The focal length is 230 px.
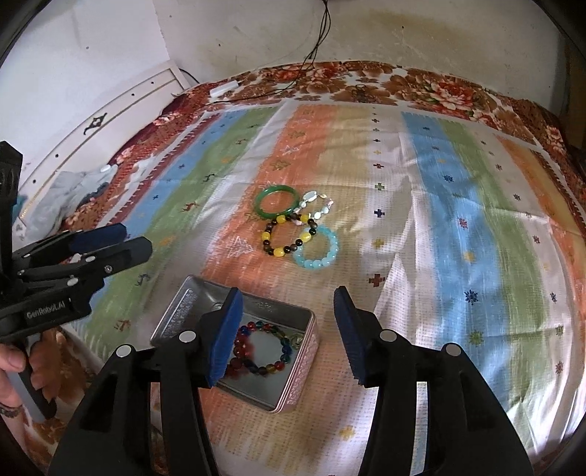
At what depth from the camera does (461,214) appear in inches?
11.27

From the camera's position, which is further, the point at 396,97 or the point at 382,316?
the point at 396,97

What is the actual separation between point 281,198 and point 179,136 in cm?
54.9

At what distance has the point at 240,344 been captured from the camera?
22.7 centimetres

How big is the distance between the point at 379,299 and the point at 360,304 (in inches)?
0.89

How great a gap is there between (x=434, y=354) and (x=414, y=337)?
0.17 meters

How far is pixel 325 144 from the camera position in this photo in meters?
0.46

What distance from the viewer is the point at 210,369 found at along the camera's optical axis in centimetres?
6.1

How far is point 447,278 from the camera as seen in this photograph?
9.28 inches

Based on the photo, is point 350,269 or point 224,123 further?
point 224,123

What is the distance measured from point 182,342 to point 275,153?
0.46 meters

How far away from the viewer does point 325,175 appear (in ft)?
1.28

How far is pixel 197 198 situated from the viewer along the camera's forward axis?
1.331ft

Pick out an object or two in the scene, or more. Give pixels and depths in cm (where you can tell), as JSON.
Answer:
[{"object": "white pearl bracelet", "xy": [315, 206]}, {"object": "light blue bead bracelet", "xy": [319, 250]}, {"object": "yellow-and-black bead bracelet", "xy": [289, 236]}, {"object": "metal tin", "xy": [175, 311], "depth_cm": 20.1}, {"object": "green bangle", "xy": [278, 201]}, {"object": "headboard", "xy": [119, 116], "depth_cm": 70.4}]

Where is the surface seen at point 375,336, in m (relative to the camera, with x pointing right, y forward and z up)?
(0.031, 0.075, -0.037)

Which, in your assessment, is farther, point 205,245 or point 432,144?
point 432,144

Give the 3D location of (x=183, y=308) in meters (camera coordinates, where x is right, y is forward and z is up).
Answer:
(-0.115, 0.212, -0.075)

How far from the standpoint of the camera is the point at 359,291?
25.0cm
